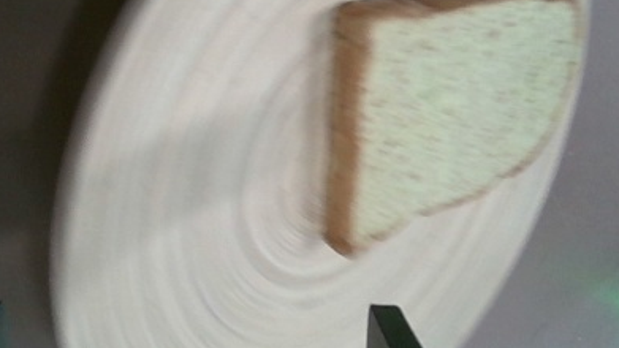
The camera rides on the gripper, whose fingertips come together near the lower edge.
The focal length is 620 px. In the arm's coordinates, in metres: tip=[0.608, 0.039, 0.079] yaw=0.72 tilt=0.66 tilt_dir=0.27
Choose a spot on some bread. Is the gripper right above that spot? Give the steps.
Bread: at (453, 78)
Where the gripper would land: (112, 262)
Gap right in the picture ~ 0.169 m
Gap up in the picture ~ 0.030 m
Picture right, in the arm's axes = (cos(yaw), sin(yaw)) = (cos(0.72), sin(0.72)) = (0.752, 0.659)
Picture up, in the arm's axes = (-sin(yaw), cos(yaw)) = (-0.659, 0.752)
Move = gap right * picture right + gap up * picture up = 0.169 * (0.752, 0.659) + 0.030 * (-0.659, 0.752) = (0.107, 0.134) m
New position = tip + move = (0.608, 0.039) + (0.107, 0.134) = (0.715, 0.173) m
Length of the move = sqrt(0.107**2 + 0.134**2) = 0.171 m
Lined up (within 0.02 m)? 0.171 >= 0.02, so no
